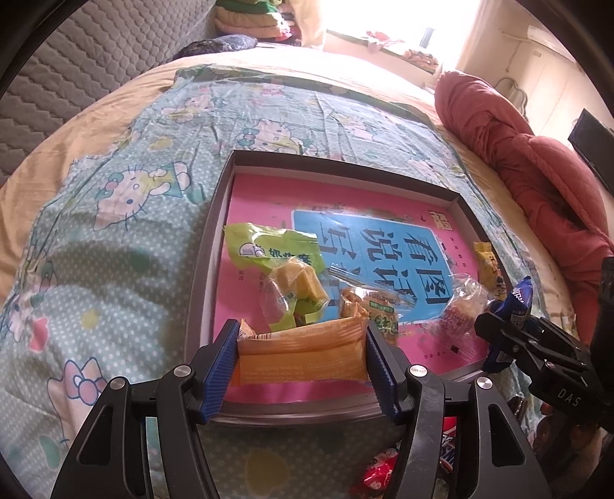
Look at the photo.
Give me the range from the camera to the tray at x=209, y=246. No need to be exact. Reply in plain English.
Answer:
15 cm or so.
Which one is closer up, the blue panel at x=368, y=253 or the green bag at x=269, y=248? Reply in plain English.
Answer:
The green bag is closest.
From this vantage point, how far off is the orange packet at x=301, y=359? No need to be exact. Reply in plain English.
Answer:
10 cm, roughly.
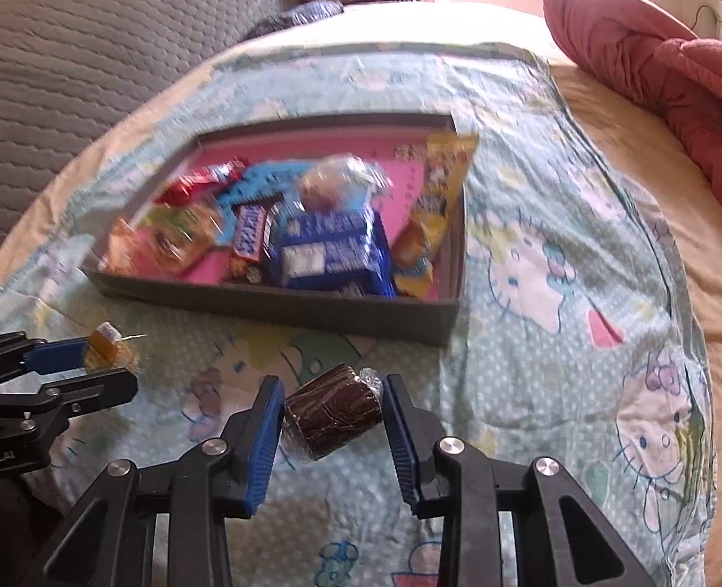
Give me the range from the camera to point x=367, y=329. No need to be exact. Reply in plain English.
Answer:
17 cm or so.
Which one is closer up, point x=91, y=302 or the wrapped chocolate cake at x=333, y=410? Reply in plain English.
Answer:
The wrapped chocolate cake at x=333, y=410 is closest.
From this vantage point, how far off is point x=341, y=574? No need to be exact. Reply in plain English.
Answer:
10 cm, roughly.
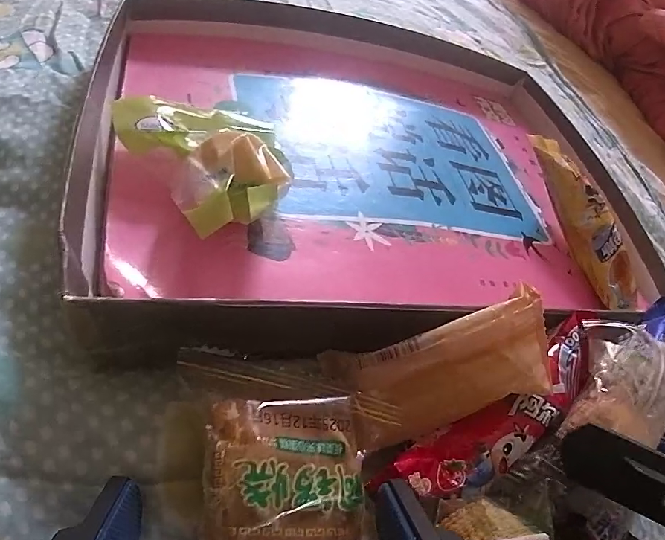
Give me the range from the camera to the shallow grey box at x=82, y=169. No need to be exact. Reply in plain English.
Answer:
14 cm or so.
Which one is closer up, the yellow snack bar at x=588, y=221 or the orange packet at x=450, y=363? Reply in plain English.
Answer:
The orange packet is closest.
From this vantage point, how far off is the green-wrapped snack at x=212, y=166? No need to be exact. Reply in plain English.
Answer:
15 cm, roughly.
